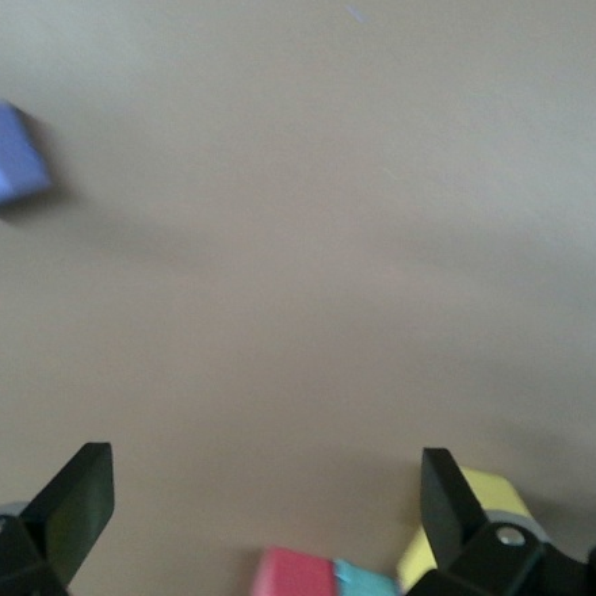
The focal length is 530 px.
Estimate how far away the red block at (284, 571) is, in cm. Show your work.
Actual span ~ 6.9 cm
Opposite edges: (258, 571), (332, 571)
Apparent span = 332 - 258 = 74 px
Distance = focal length * actual span / apparent span = 530 * 6.9 / 74 = 49.4 cm
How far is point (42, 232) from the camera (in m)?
0.41
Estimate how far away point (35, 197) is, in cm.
40.6
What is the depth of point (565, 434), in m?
0.46
